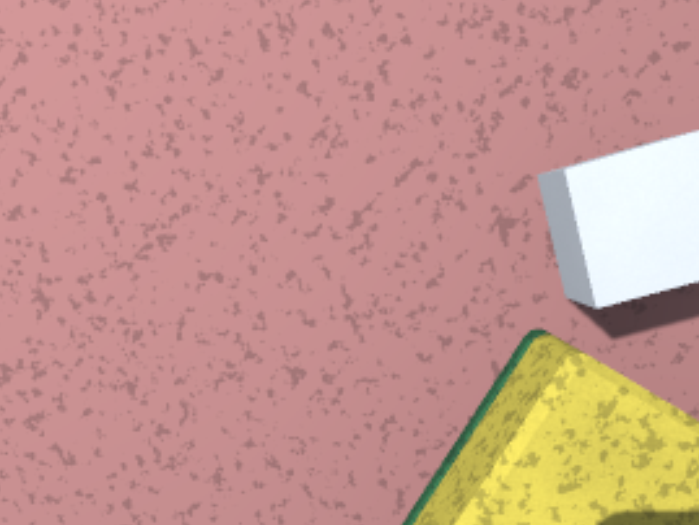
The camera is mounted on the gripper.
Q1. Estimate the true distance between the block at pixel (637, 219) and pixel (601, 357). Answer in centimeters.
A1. My estimate is 3.4 cm.

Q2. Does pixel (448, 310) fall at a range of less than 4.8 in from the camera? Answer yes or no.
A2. No.

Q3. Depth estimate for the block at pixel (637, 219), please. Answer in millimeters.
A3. Its depth is about 136 mm.

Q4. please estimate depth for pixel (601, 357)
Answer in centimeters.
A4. 15.6 cm or so.

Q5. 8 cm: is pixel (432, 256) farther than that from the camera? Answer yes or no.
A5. Yes.

